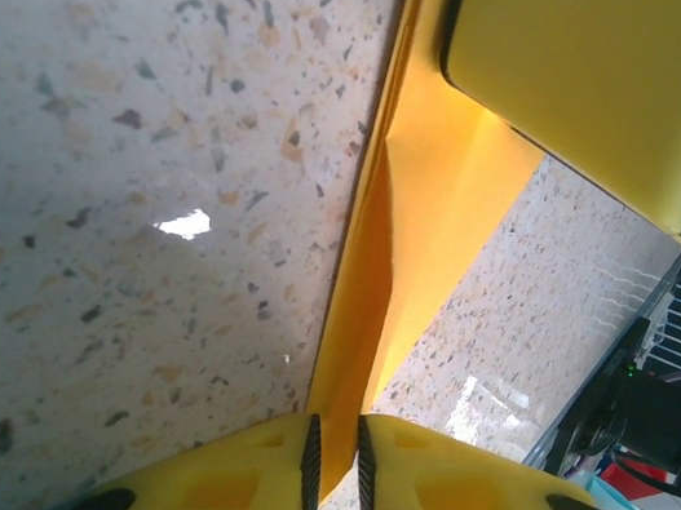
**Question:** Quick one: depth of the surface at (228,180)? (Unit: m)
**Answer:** Approx. 0.06 m.

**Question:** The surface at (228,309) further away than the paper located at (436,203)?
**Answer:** No.

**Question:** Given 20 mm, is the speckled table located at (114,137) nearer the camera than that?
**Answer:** No.

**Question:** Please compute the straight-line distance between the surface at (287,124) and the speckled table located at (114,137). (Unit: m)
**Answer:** Approx. 0.02 m.

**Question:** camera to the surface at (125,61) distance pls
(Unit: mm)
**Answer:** Approx. 47 mm.

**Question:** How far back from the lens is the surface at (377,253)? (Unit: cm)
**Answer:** Approx. 9 cm.

